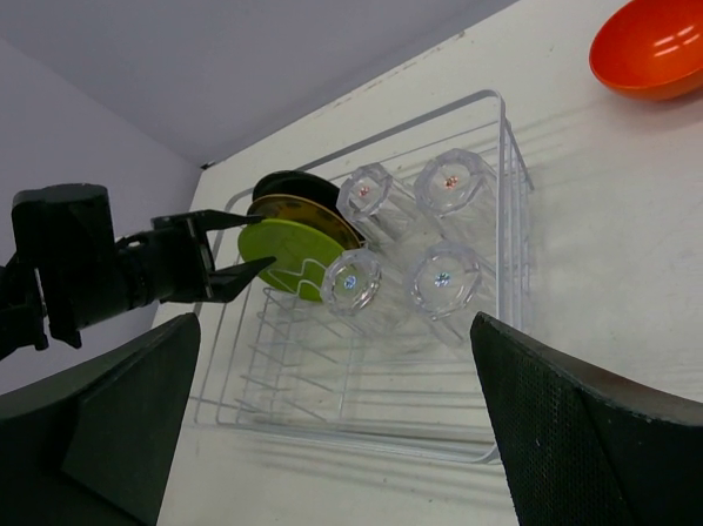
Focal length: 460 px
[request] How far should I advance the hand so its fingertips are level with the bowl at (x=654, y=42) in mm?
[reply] 333 millimetres.
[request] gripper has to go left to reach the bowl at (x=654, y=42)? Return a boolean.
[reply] False
